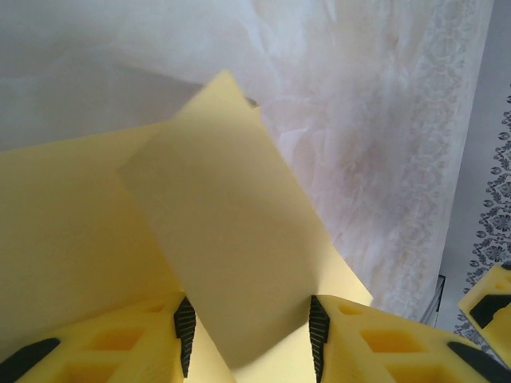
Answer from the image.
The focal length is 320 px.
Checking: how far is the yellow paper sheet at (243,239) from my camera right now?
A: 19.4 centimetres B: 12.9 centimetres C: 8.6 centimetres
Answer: C
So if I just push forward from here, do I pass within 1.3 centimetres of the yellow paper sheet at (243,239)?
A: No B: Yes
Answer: A
